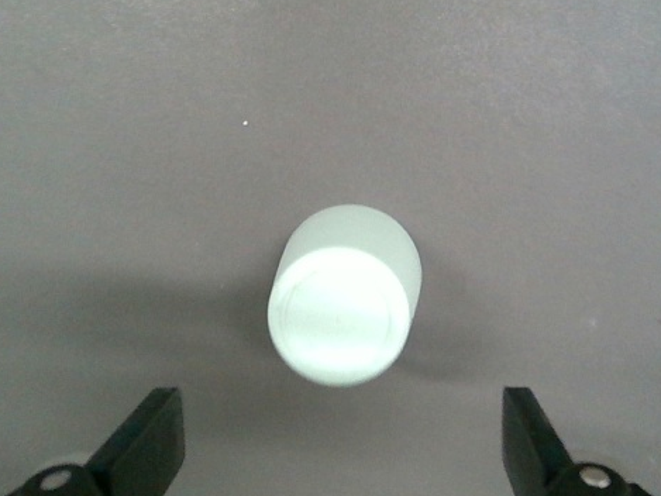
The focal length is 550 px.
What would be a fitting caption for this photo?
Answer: A pale cylindrical object sits on a plain surface in front of an open gripper.
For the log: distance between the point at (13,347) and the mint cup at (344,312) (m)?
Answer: Looks like 0.217 m.
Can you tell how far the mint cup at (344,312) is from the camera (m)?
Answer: The depth is 0.212 m.
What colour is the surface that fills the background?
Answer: Grey
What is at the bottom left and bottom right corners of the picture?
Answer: They are the two fingers of a gripper.
